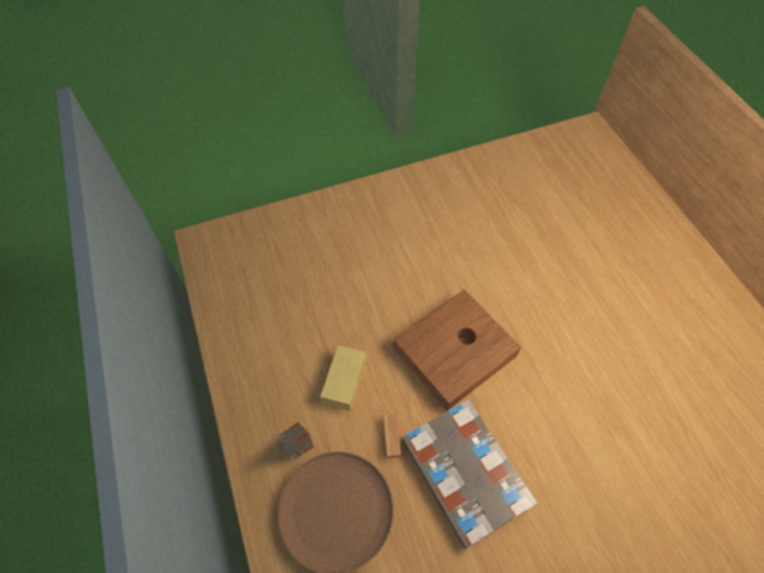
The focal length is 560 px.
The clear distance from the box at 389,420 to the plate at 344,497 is 0.026 metres.
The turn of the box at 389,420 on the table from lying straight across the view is 85 degrees.
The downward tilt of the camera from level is 58 degrees.
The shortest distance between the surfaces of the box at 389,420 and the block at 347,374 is 0.061 metres.
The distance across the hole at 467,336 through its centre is 0.037 metres.
